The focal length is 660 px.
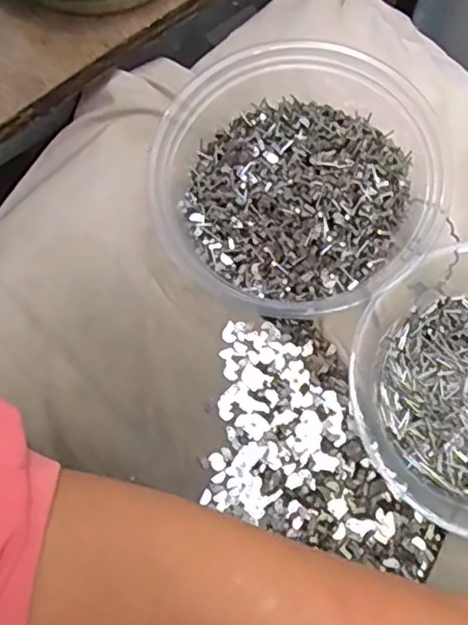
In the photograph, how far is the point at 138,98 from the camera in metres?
0.35

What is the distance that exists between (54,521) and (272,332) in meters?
0.14

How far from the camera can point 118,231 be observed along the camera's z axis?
1.073 feet

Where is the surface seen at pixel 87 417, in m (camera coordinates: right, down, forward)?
(-0.065, 0.046, 0.306)

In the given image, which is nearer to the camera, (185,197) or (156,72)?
(185,197)

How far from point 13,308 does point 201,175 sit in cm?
10.9

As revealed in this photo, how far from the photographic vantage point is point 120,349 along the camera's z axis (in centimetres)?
31.2

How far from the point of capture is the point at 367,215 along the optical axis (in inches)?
12.03

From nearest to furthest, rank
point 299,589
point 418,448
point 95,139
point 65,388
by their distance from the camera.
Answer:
point 299,589 < point 418,448 < point 65,388 < point 95,139

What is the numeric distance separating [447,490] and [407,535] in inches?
1.07

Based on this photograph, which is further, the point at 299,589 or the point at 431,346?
the point at 431,346

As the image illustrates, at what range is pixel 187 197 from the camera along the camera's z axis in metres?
0.31

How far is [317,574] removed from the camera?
8.43 inches

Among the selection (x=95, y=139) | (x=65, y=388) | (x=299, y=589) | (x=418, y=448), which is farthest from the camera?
(x=95, y=139)

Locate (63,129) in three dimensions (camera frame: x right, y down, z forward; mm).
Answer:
(-95, -102, 369)

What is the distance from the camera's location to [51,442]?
0.30m

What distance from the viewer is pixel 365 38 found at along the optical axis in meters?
0.37

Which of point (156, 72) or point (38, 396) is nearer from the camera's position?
point (38, 396)

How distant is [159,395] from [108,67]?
0.17 meters

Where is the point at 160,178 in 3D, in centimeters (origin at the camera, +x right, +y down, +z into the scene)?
(-3.5, -6.3, 30.9)

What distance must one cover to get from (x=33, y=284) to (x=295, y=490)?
0.16 m

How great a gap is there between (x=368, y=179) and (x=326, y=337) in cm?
7.9

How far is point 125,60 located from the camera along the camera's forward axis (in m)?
0.34
